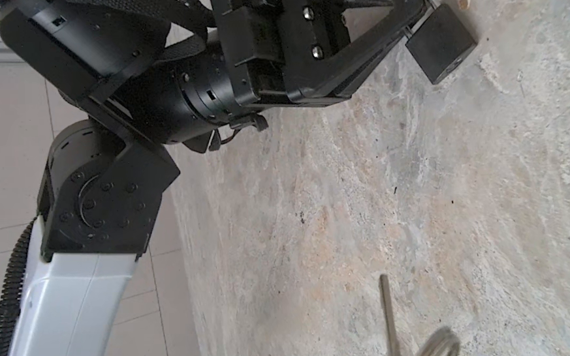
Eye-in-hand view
**Question:** Of the surface at column 542, row 308 and the surface at column 137, row 222, which is a longer way from the camera?
**Answer:** the surface at column 137, row 222

**Question:** Quick one: depth of the surface at column 375, row 142? A rough figure will do.
**Answer:** 315 millimeters

**Question:** I'm wondering how far the surface at column 137, row 222 is from the surface at column 275, row 81. A rough figure will do.
**Answer:** 132 millimeters

**Question:** Taking 600 millimeters as the threshold, is the surface at column 333, row 94 beyond it from the camera? (Y/N)
**Answer:** N

**Question:** What's the distance to the surface at column 275, row 81 from the camera position? A rough figure will do.
**Answer:** 250 millimeters

**Question:** Tell me how far into the scene the surface at column 486, row 27 sits, measured from the camera. A rough figure will do.
**Answer:** 212 millimeters

**Question:** How far into the scene is the surface at column 491, row 206, counting from the camera? A rough figure will do.
**Answer:** 226 millimeters

**Question:** How far are the surface at column 375, row 142 and the surface at column 491, row 206 from each other? A rough figure will do.
**Answer:** 109 millimeters

